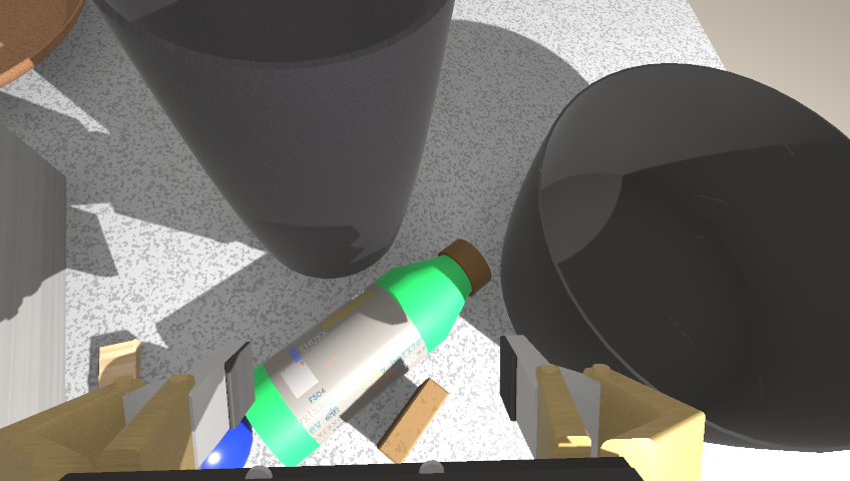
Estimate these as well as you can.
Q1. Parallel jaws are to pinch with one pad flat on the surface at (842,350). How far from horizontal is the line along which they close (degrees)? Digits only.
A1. 5

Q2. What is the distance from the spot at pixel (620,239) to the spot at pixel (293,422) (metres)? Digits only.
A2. 0.225

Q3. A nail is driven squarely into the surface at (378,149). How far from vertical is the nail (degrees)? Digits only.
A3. 90

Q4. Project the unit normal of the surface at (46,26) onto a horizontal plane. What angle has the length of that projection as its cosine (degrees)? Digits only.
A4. 90

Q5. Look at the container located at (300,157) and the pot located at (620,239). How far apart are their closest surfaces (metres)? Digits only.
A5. 0.051

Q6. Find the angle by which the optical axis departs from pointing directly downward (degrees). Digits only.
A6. 25

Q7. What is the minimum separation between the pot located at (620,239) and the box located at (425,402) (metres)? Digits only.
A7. 0.052

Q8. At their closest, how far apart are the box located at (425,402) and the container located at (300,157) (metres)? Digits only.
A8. 0.069

